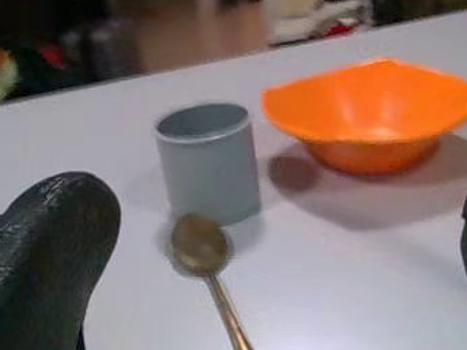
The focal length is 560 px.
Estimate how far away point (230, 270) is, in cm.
39.1
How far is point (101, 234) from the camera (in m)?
0.10
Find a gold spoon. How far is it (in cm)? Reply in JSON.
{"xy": [226, 322], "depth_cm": 34.5}
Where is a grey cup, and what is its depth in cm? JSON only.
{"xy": [206, 162], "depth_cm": 41.8}
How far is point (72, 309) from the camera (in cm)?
8.1
